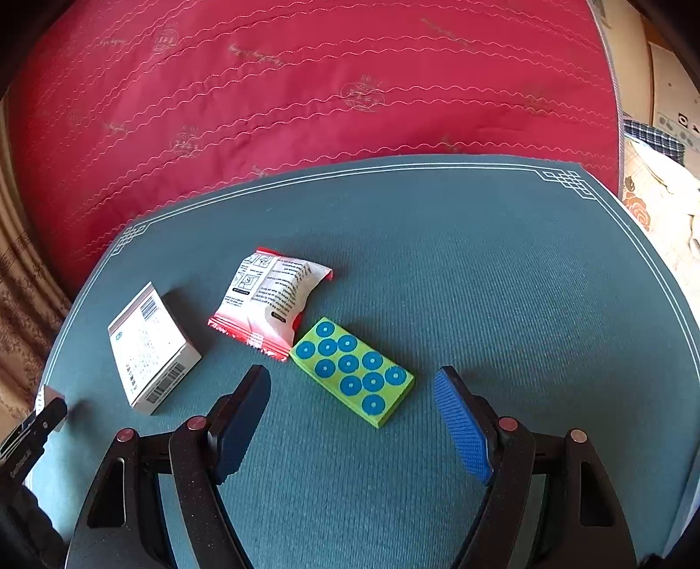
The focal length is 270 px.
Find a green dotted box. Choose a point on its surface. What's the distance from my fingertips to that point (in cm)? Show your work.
Where the fingertips would meet: at (352, 371), depth: about 12.9 cm
Green dotted box: at (365, 380), depth: about 12.1 cm
Ahead = object depth - fingertip depth = 12.1 - 12.9 = -0.8 cm
Right of the fingertips: about 0.6 cm
Down from the fingertips: about 0.2 cm
Total distance = sqrt(ahead^2 + right^2 + down^2) = sqrt((-0.8)^2 + 0.6^2 + 0.2^2) = 1.0 cm
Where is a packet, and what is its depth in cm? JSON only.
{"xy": [263, 303], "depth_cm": 14.7}
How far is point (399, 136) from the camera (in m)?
0.366
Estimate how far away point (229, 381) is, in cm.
14.7
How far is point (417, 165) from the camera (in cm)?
28.1
